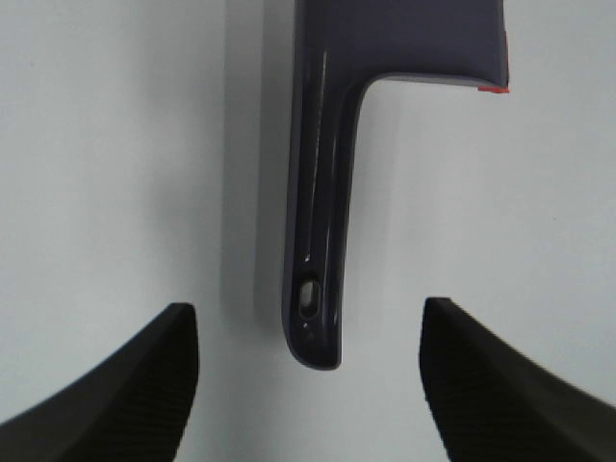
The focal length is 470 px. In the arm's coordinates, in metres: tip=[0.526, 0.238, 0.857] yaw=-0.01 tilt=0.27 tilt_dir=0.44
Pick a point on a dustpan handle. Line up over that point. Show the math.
Dustpan handle: pixel (322, 250)
Where the gripper would land: (240, 208)
Error right in the image ≈ 0.043 m
Error up in the image ≈ -0.024 m
Image right, in the arm's axes = (cos(yaw), sin(yaw)) = (cos(-0.01), sin(-0.01)) = (1.000, -0.010)
Image up, in the arm's axes = (-sin(yaw), cos(yaw)) = (0.010, 1.000)
Move = error right × image right + error up × image up = 0.043 × (1.000, -0.010) + (-0.024) × (0.010, 1.000) = (0.043, -0.024) m
Target = tip + move = (0.526, 0.238) + (0.043, -0.024) = (0.569, 0.214) m
Length of the move = √(0.043² + (-0.024)²) = 0.049 m
Lined up before the move (within 0.02 m)? 0.049 ≥ 0.02, so no
